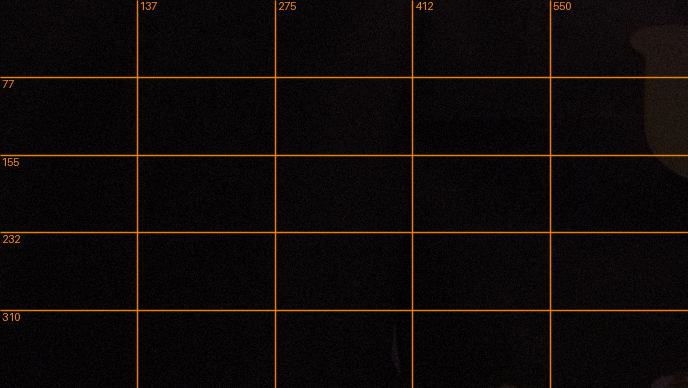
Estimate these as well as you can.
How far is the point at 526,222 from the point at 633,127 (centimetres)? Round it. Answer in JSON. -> {"value_cm": 29}
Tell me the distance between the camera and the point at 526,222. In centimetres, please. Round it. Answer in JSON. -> {"value_cm": 71}
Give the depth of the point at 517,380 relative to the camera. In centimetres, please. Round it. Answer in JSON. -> {"value_cm": 72}
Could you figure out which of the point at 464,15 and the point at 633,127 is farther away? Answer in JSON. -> {"value": "point at 464,15"}
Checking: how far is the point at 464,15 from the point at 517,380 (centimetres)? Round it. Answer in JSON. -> {"value_cm": 96}
